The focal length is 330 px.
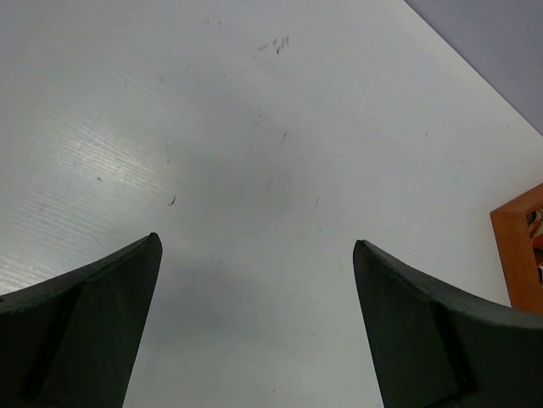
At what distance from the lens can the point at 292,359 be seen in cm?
38.5

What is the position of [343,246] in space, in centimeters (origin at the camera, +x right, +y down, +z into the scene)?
(9.0, 5.0, 41.3)

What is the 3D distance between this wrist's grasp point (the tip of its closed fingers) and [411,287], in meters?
0.07

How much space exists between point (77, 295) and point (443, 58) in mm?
553

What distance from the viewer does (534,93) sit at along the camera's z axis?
50.7cm

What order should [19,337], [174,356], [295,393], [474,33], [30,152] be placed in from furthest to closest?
[474,33], [295,393], [174,356], [30,152], [19,337]

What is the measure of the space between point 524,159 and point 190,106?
0.56 meters

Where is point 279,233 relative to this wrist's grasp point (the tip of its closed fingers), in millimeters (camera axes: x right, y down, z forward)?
(16, 13, 229)

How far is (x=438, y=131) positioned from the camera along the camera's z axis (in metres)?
0.48

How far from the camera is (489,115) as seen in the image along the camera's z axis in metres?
0.52

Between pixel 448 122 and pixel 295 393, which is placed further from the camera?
pixel 448 122

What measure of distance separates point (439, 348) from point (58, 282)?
3.88 inches

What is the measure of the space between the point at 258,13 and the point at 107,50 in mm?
166

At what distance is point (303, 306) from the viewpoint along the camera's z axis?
390 mm

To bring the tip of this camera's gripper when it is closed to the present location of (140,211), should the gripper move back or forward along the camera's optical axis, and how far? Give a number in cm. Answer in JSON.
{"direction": "forward", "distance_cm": 17.0}

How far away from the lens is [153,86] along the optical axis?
324mm

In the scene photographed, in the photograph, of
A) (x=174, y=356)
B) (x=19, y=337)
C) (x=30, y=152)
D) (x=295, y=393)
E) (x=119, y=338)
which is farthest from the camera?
(x=295, y=393)

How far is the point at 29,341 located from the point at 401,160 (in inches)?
17.88

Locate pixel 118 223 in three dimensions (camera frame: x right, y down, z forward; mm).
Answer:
(-143, 16, 312)

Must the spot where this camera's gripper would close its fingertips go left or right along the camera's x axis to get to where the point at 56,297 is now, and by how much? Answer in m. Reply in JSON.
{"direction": "left", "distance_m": 0.046}

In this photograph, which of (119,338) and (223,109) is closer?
(119,338)

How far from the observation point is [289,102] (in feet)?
1.26

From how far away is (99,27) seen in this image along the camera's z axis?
1.000 feet

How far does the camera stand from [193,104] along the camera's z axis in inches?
13.38

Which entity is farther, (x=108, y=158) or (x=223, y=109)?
(x=223, y=109)

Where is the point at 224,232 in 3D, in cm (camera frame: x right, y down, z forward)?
(-4.9, 2.8, 35.3)

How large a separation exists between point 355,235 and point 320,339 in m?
0.14
